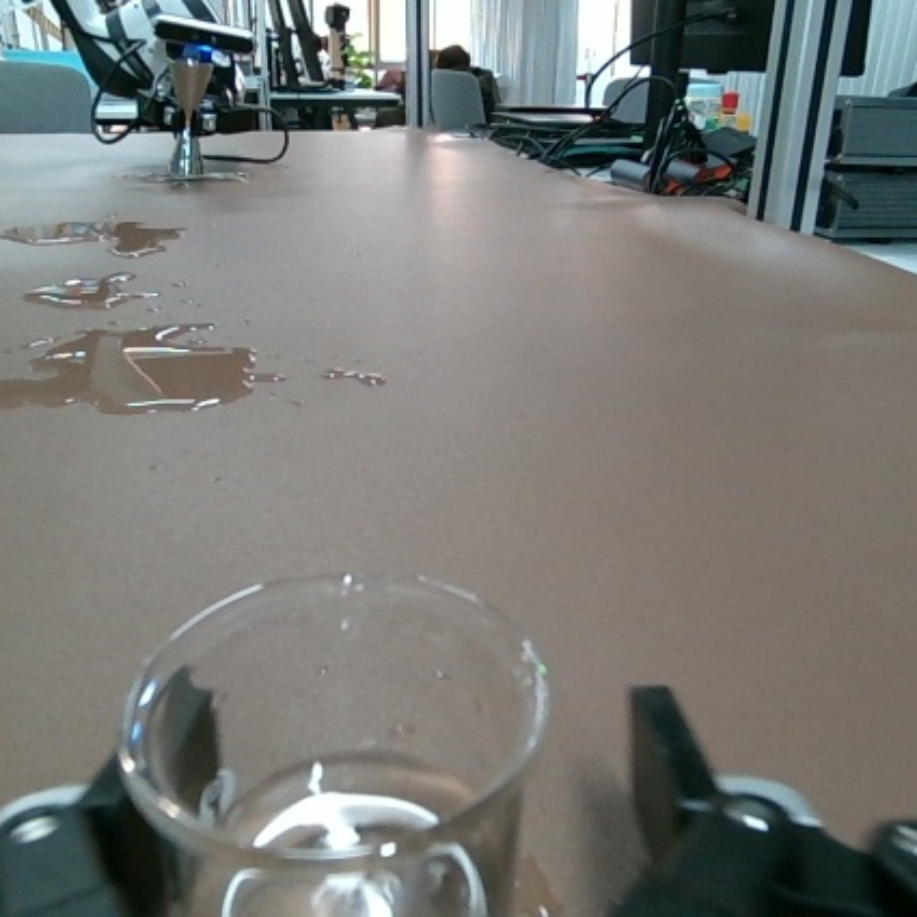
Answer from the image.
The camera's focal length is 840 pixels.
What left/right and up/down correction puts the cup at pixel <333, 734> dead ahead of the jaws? 0.02 m to the left / 0.01 m down
